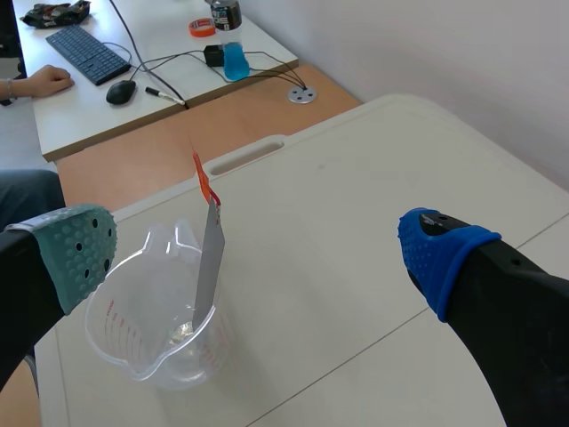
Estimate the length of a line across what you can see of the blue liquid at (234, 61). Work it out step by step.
Physical span ≈ 5.8 cm
Edges: (224, 62), (246, 61)
Span in pixels = √((246 − 224)² + (62 − 61)²) = 22 px
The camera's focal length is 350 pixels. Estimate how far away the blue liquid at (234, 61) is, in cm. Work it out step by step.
Distance = focal length × physical span / span in pixels = 350 × 5.8 / 22 = 92.3 cm
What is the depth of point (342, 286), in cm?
33.2
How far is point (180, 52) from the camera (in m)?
1.037
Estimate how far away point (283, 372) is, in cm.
28.9
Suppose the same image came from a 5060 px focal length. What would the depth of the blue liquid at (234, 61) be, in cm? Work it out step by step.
Distance = focal length × physical span / span in pixels = 5060 × 5.8 / 22 = 1334.0 cm
